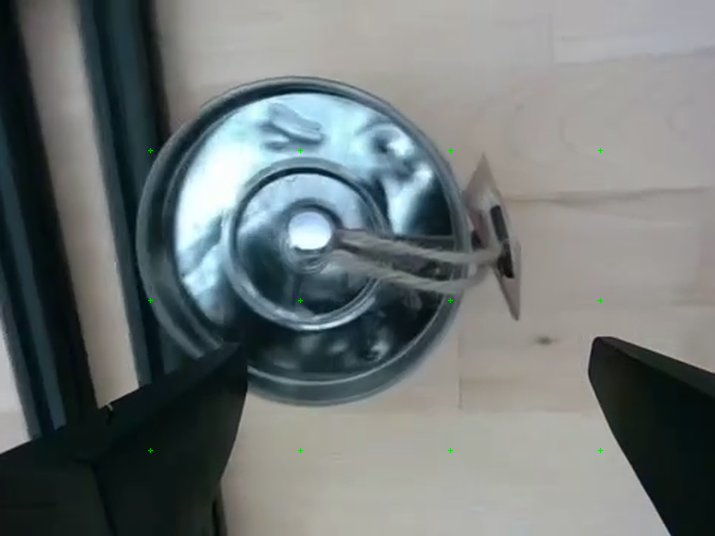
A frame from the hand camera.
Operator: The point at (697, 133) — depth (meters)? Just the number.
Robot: 0.176
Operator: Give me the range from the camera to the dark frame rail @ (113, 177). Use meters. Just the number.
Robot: 0.185
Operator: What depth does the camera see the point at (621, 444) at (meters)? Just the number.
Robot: 0.094
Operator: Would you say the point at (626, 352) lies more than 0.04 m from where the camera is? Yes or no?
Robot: yes
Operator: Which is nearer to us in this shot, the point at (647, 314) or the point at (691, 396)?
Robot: point at (691, 396)
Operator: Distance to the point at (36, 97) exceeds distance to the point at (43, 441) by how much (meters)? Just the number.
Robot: 0.135
